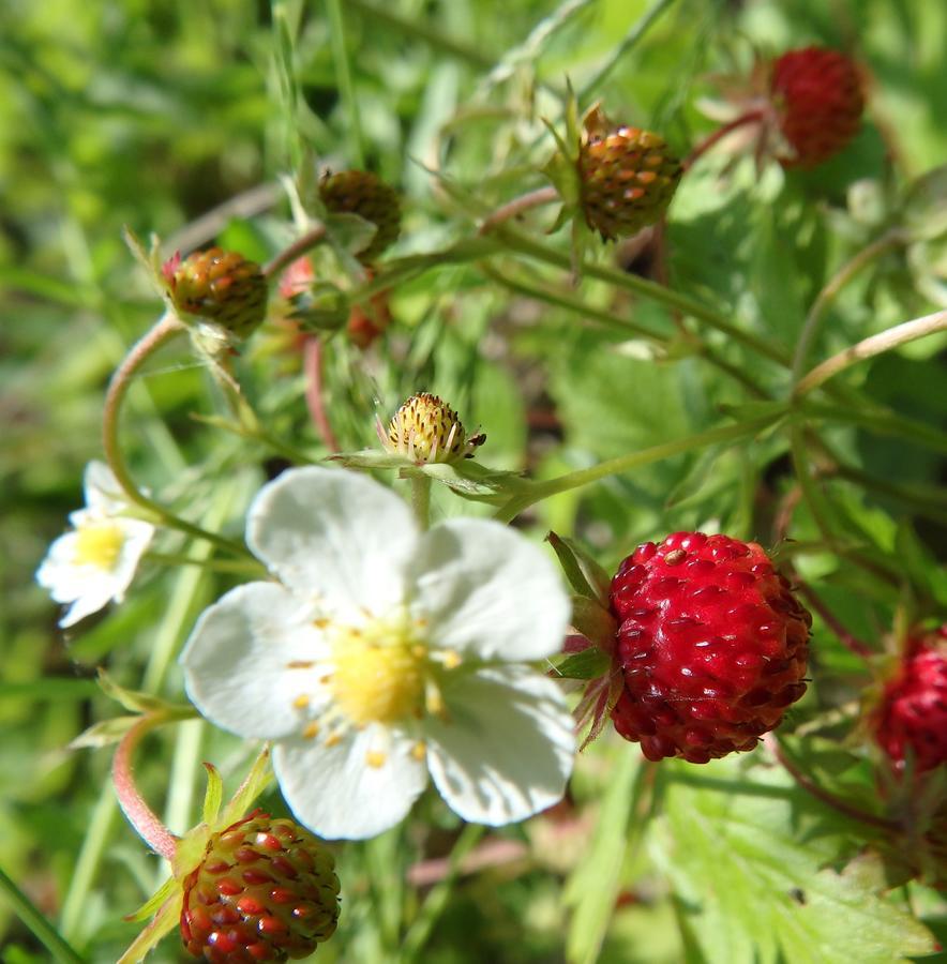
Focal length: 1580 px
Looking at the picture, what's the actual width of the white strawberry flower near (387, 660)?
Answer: 16 millimeters
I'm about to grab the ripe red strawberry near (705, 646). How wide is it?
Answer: 11 millimeters
